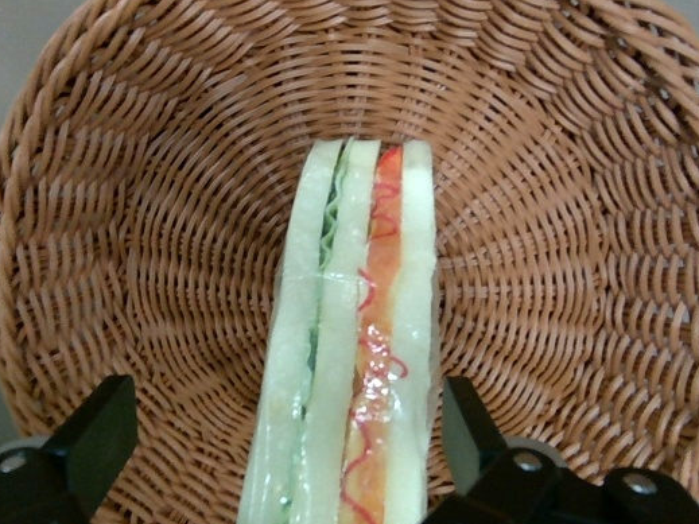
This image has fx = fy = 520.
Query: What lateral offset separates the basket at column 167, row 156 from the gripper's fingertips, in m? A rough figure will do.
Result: left by 0.06 m
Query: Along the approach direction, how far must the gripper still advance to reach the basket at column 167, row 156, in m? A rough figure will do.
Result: around 0.08 m
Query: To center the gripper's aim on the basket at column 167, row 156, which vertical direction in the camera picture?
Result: up
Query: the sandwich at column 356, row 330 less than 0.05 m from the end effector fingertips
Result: yes
